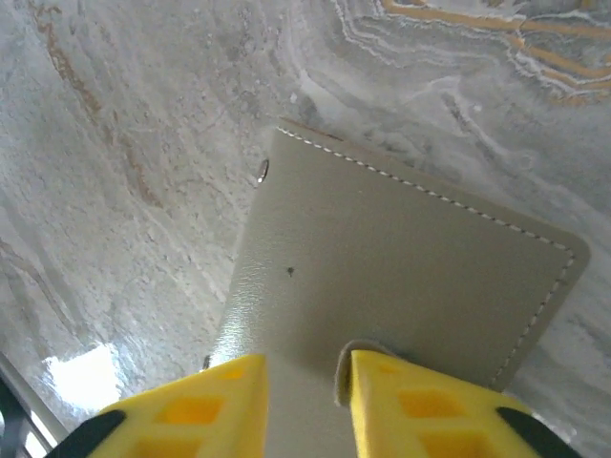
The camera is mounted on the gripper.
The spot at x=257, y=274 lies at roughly 10.7 cm from the camera.
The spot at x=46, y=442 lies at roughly 23.9 cm from the camera.
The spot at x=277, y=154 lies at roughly 10.0 cm from the camera.
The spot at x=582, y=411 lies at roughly 9.0 cm from the camera.
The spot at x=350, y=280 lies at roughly 9.4 cm from the camera.
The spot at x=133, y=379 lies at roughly 18.0 cm from the camera.
